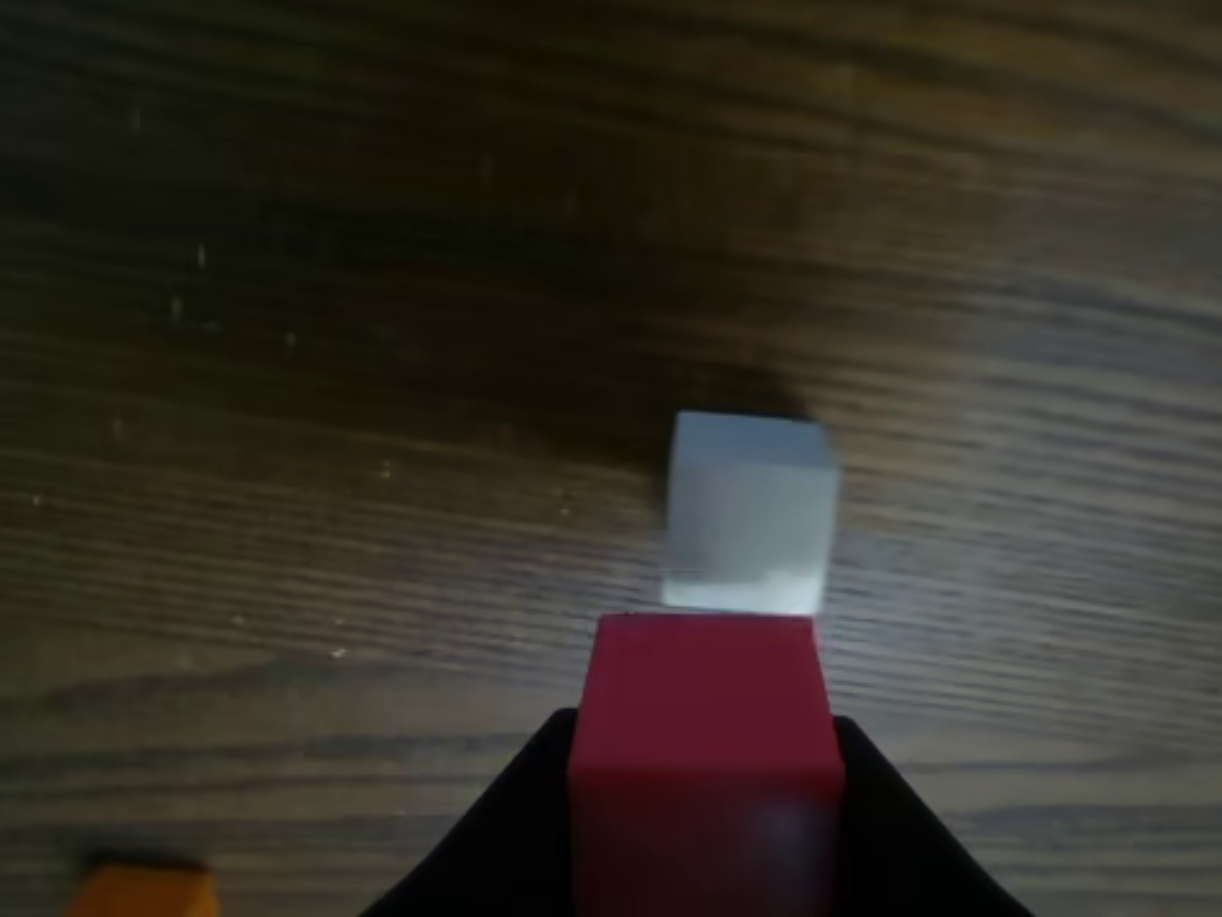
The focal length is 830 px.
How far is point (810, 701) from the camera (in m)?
0.091
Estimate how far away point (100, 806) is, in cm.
18.2
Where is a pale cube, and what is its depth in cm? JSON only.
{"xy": [749, 510], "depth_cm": 12.8}
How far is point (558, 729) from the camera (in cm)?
9.2
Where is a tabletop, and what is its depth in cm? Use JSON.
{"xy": [1169, 304], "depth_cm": 14.5}
